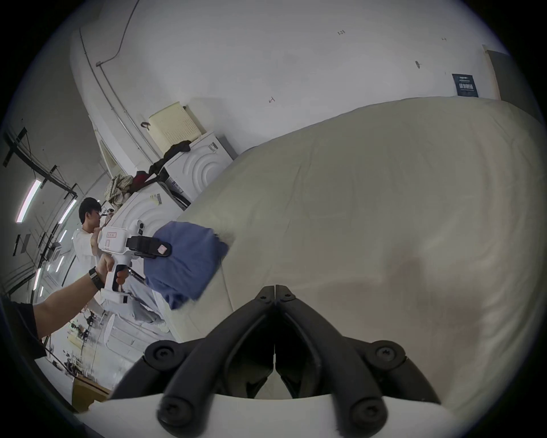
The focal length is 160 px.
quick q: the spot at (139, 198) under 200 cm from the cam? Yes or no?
Yes.
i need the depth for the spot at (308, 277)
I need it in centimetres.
About 20.0 cm.
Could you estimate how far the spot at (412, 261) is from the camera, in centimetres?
About 13.3 cm.
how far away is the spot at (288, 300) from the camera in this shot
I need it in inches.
About 3.3 in.
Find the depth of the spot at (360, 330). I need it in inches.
About 4.8 in.
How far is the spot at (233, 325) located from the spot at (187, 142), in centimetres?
About 140.5 cm.
